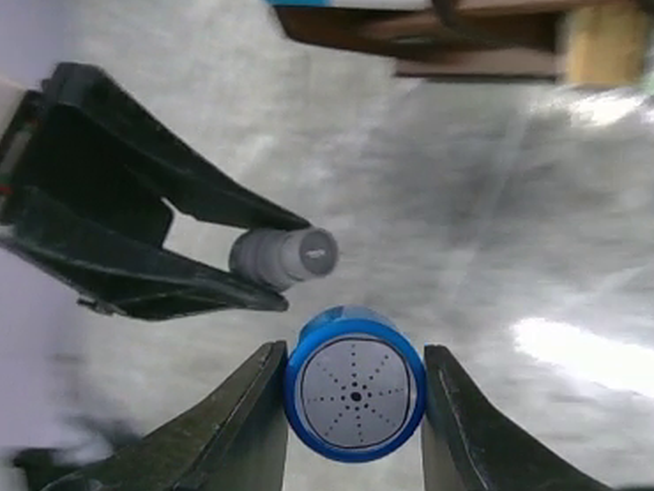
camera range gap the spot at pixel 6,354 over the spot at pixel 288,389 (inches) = 31.6
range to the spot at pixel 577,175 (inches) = 11.8
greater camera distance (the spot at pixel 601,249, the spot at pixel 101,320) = spot at pixel 101,320
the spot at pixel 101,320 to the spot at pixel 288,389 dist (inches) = 30.2
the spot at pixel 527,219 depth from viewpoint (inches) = 12.7
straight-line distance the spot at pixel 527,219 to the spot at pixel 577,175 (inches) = 1.3
